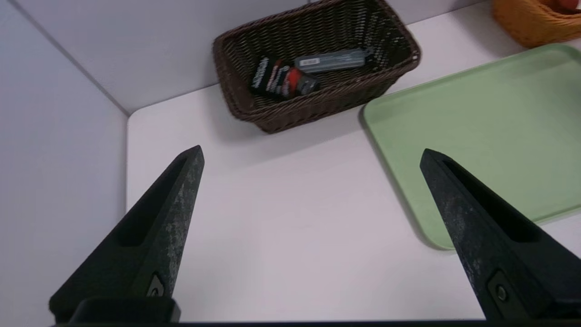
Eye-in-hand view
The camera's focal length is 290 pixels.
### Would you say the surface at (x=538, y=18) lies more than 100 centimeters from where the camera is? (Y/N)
N

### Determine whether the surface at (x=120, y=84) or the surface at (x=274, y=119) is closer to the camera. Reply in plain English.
Between the surface at (x=120, y=84) and the surface at (x=274, y=119), the lens is nearest to the surface at (x=274, y=119).

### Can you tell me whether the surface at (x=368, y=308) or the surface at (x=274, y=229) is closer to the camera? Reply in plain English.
Checking the surface at (x=368, y=308) against the surface at (x=274, y=229), the one with less depth is the surface at (x=368, y=308).

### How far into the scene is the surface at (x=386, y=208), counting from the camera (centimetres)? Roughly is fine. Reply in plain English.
The camera is separated from the surface at (x=386, y=208) by 42 centimeters.

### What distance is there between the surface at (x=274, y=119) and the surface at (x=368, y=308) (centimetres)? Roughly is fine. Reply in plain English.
Measured in 3D, the distance from the surface at (x=274, y=119) to the surface at (x=368, y=308) is 29 centimeters.

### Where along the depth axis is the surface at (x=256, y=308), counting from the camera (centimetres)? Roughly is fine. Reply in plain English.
As far as I can tell, the surface at (x=256, y=308) is 38 centimeters from the camera.

